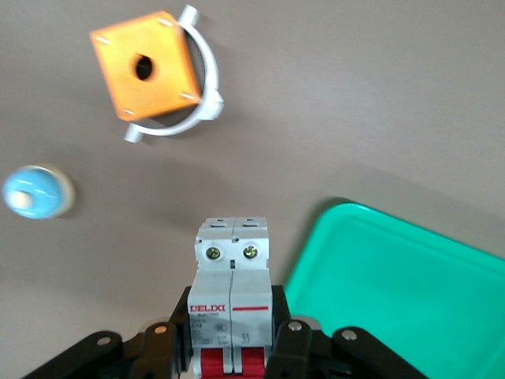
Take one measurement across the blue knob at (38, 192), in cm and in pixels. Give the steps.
True size ≈ 6.0 cm
Edges: (38, 166), (38, 219)
Size in pixels = 219 - 166 = 53 px
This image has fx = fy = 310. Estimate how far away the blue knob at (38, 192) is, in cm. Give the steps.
Distance from the camera = focal length * true size / size in pixels = 310 * 6.0 / 53 = 35.1 cm
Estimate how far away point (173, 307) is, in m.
0.402
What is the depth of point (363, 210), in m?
0.333
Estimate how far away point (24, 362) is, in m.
0.433
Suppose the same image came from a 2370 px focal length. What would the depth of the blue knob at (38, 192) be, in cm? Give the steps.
Distance from the camera = focal length * true size / size in pixels = 2370 * 6.0 / 53 = 268.3 cm
